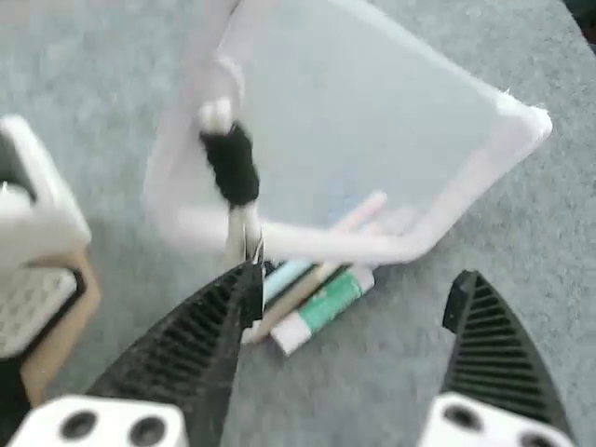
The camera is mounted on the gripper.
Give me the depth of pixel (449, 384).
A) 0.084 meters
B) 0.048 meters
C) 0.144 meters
A)
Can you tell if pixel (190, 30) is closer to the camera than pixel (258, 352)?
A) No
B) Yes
A)
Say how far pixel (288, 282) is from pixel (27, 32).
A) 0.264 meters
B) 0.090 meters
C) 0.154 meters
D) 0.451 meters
A)
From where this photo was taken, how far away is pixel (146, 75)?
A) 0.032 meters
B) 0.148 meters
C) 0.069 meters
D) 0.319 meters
D)
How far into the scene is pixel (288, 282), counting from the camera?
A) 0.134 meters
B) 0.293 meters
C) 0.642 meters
B)
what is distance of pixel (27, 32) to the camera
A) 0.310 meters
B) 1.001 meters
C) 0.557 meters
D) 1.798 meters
A)
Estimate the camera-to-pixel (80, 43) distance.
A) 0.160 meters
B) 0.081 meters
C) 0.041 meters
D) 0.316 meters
D)
